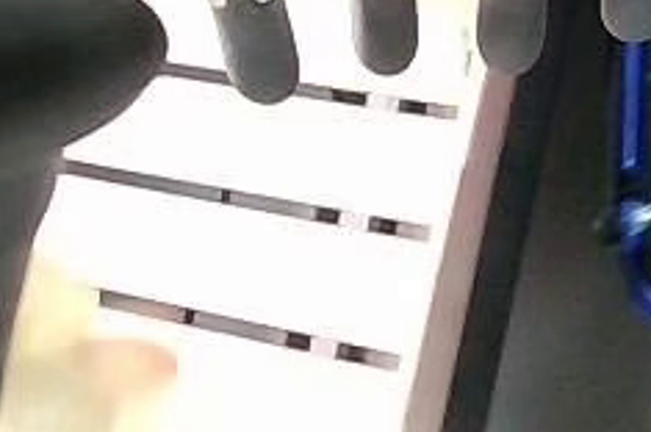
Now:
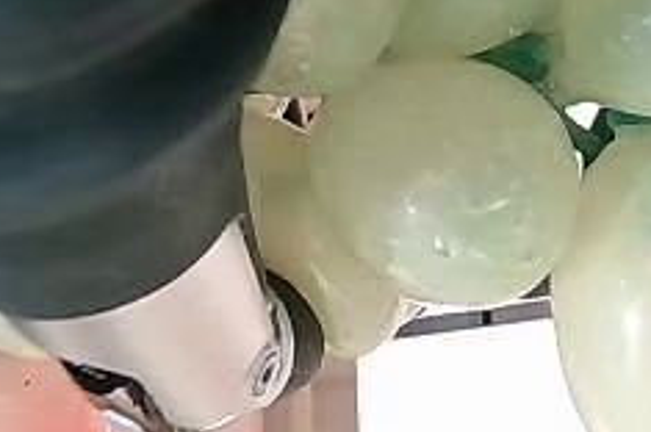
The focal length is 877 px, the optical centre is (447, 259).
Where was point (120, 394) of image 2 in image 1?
on the gripper
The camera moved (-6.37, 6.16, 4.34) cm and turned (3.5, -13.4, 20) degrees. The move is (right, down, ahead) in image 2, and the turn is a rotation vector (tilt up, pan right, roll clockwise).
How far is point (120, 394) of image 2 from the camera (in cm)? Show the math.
Same point in image 1: it moves with the camera, so can't triangulate
Depth ≈ 8.9 cm
